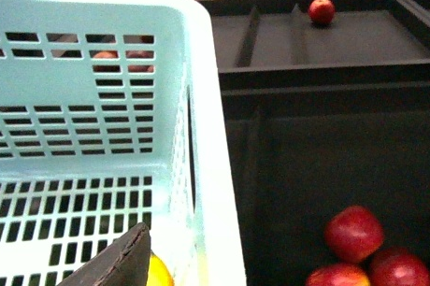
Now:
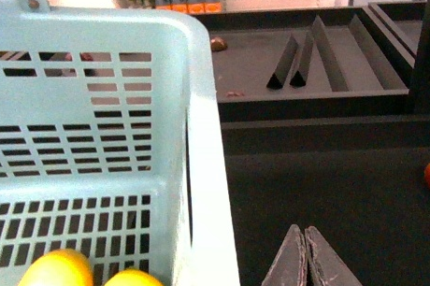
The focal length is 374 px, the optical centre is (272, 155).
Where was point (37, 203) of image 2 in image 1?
[44, 182]
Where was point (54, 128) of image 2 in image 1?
[60, 109]
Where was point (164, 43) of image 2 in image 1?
[166, 25]
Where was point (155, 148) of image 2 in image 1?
[157, 130]
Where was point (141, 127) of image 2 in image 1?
[143, 109]
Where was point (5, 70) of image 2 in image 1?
[14, 51]
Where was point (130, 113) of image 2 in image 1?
[133, 95]
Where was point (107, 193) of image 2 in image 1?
[110, 173]
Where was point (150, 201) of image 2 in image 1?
[152, 182]
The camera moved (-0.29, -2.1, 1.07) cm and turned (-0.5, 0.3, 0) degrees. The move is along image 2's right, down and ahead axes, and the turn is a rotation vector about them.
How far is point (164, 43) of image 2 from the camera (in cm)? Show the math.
Match in image 1: (166, 25)
Lens distortion: small
With the camera's turn undone = (166, 25) rotated by (0.5, -0.3, 0) degrees = (164, 21)
Parallax in y = 21 − 43 = -22 px
Pixels from centre = 21 − 155 = -134 px
Depth = (focal length × move down − pixels from centre × move ahead) ÷ parallax = (374 × (-2.1) − (-134) × 1.07) ÷ (-22) = (-785.4 − (-143.38)) ÷ (-22) = -642.02 ÷ (-22) = 29.2 cm
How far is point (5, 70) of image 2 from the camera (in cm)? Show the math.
Match in image 1: (14, 51)
Lens distortion: small
With the camera's turn undone = (14, 51) rotated by (0.5, -0.3, 0) degrees = (10, 47)
Parallax in y = 47 − 70 = -23 px
Pixels from centre = 47 − 155 = -108 px
Depth = (focal length × move down − pixels from centre × move ahead) ÷ parallax = (374 × (-2.1) − (-108) × 1.07) ÷ (-23) = (-785.4 − (-115.56)) ÷ (-23) = -669.84 ÷ (-23) = 29.1 cm
